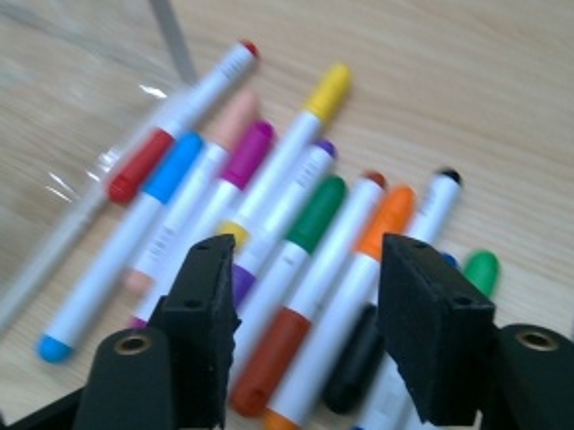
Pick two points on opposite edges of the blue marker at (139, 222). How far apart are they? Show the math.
Physical span ≈ 13.3 cm
Opposite edges: (47, 359), (198, 136)
Span in the image = √((198 − 47)² + (359 − 136)²) = 269 px
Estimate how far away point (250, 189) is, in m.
0.223
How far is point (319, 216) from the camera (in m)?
0.212
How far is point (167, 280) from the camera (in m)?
0.199
